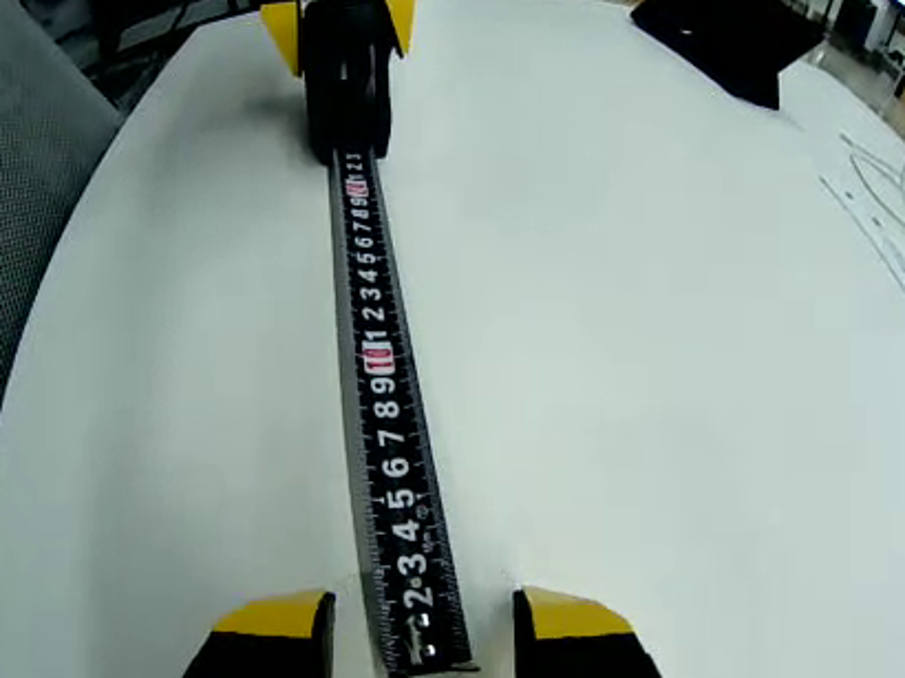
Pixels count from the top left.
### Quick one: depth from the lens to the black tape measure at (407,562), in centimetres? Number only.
12.9

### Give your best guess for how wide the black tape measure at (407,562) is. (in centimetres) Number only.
2.4

